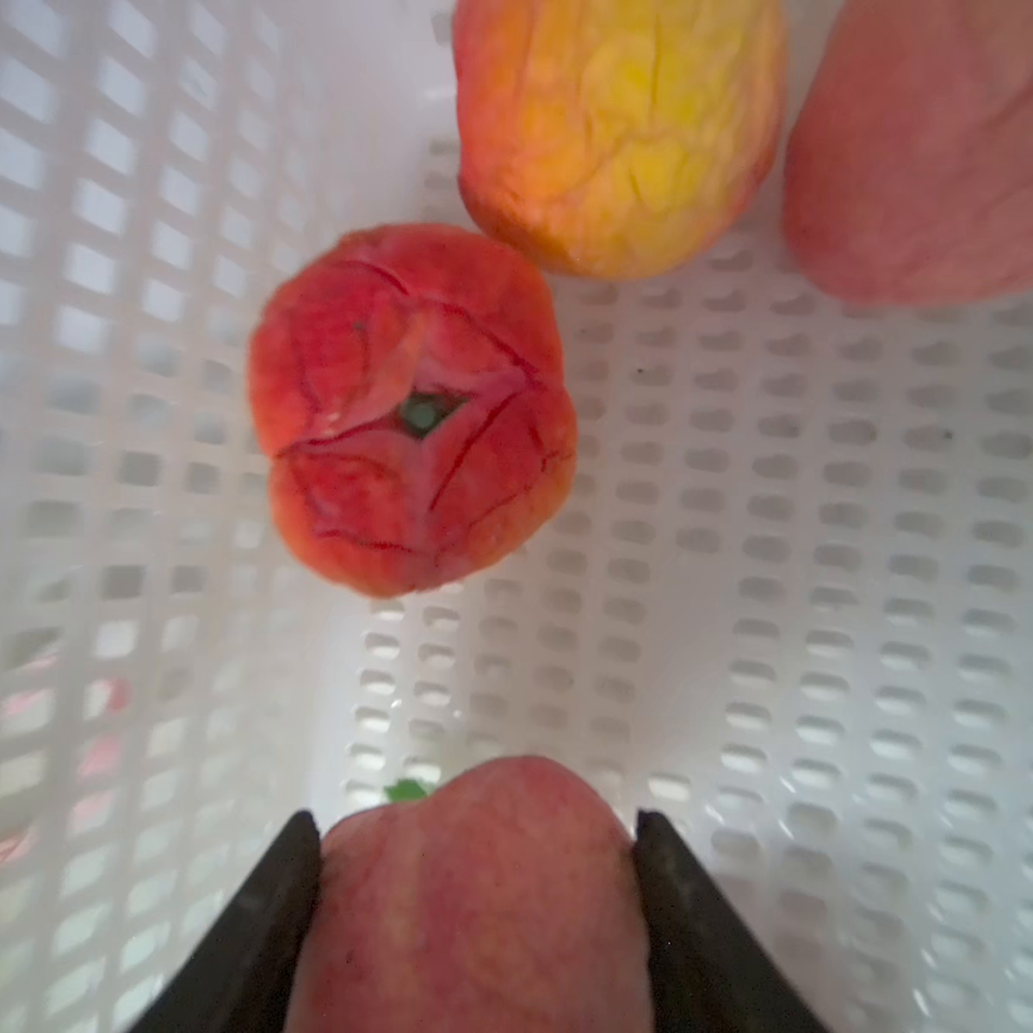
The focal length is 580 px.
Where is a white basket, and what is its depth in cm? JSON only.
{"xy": [892, 618], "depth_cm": 13.4}
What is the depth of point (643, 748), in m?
0.14
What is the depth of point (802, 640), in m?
0.14
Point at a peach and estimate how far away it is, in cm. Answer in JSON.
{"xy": [621, 102], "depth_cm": 9.5}
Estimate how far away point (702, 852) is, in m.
0.14
